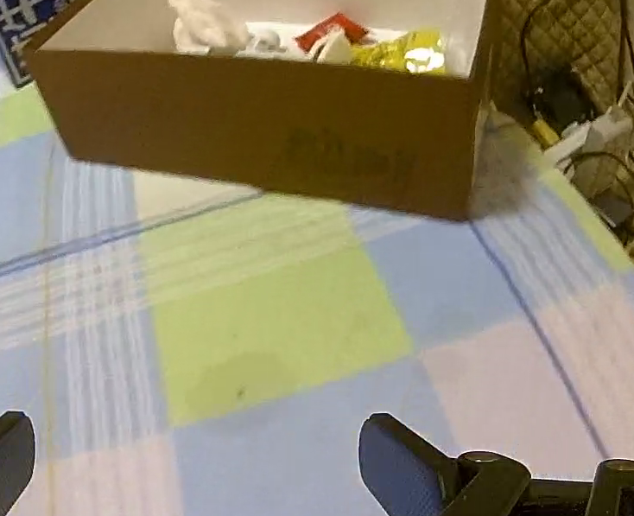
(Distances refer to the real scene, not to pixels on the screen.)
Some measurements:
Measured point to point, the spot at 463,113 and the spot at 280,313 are 5.6 in apart.
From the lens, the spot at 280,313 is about 13.6 in away.
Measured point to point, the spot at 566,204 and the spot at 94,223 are 11.9 in apart.
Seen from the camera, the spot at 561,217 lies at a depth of 14.6 in.
